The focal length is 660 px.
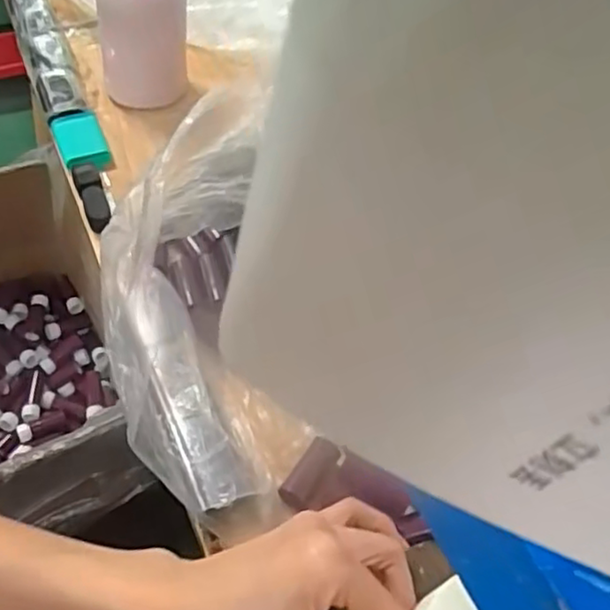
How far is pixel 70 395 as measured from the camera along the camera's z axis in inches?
31.97

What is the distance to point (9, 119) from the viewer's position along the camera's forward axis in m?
1.52

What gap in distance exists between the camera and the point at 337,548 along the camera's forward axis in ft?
1.00

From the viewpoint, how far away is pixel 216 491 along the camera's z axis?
1.297 feet

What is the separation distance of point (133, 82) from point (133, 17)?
0.211 feet

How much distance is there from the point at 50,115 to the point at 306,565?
18.21 inches

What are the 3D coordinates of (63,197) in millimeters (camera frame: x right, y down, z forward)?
(-295, -129, 772)

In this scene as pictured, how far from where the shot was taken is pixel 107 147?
0.58m

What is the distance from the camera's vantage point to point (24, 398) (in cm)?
78.2

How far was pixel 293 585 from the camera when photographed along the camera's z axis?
0.30m

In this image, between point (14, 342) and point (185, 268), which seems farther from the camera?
point (14, 342)

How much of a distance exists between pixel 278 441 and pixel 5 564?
0.19 metres

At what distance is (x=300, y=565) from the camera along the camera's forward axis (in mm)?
304

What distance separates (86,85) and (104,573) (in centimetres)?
48.5

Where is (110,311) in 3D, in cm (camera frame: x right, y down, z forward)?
(-13.3, 0.5, 43.4)

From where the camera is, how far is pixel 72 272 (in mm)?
876

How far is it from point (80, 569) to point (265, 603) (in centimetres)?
9.6

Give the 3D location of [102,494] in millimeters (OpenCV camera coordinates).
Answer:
(-189, 176, 587)

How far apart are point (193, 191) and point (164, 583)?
10.55 inches
